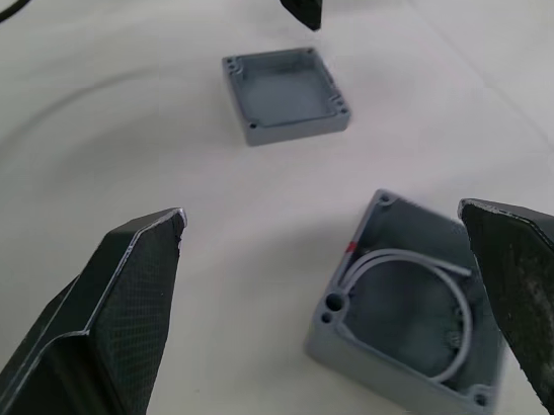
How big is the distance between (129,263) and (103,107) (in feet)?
0.732

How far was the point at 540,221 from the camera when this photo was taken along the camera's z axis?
0.244ft

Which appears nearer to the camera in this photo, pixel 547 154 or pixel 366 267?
pixel 366 267

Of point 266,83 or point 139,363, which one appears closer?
point 139,363

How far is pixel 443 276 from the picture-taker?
190mm

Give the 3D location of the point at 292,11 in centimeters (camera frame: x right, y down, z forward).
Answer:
(1.0, -12.5, 25.2)

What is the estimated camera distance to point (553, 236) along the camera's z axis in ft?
0.228

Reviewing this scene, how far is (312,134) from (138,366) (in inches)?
8.18

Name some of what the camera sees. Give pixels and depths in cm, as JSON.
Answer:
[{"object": "box", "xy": [411, 318], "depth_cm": 18.8}, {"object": "lid", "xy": [284, 92], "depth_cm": 27.4}]

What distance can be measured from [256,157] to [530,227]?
0.189 metres

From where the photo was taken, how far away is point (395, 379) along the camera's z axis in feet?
0.490

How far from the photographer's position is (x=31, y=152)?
0.238 metres

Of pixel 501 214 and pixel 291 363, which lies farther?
pixel 291 363

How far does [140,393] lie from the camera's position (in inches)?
2.87

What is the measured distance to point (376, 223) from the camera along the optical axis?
0.191 metres

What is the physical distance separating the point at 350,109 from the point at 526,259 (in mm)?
219

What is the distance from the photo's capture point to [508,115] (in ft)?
0.960

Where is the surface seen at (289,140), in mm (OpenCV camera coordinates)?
(8, -43, 258)
